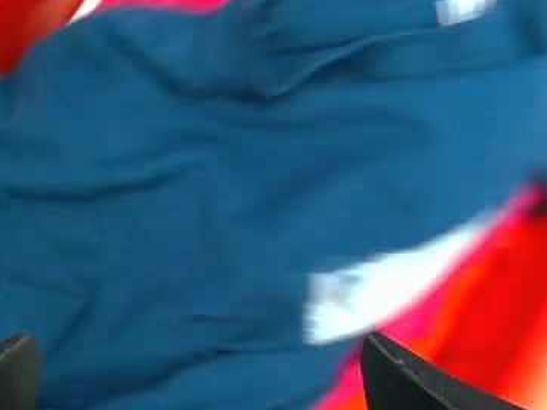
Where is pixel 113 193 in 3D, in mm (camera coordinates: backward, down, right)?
(-244, -5, -67)

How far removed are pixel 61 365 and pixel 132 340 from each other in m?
0.029

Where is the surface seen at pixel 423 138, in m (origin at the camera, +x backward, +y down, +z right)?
(-0.234, -0.024, 0.056)

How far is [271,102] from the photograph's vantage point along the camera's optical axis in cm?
24.4

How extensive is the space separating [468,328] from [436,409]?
227 millimetres

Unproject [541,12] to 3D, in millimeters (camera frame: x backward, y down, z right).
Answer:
(-271, -80, 113)

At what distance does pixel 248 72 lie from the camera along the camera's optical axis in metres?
0.241

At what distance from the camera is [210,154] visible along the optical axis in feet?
0.811

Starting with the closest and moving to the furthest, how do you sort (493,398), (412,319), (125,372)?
(493,398)
(125,372)
(412,319)

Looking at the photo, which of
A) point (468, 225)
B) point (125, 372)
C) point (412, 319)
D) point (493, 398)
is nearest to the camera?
point (493, 398)

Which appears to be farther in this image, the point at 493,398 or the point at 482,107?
the point at 482,107

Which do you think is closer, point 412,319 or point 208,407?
point 208,407

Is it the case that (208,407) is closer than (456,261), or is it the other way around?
(208,407)

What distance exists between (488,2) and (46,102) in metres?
0.182

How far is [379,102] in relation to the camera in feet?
0.769

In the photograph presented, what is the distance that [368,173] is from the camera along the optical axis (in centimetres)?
23.4

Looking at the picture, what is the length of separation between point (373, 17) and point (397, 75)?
0.023m

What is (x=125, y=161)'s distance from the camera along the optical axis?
0.246m

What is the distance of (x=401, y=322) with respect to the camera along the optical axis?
0.863 ft

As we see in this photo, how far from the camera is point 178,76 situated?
24.8cm

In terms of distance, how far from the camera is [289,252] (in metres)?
0.231

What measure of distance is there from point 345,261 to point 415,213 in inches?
1.29

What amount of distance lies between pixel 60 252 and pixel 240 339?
0.268 feet
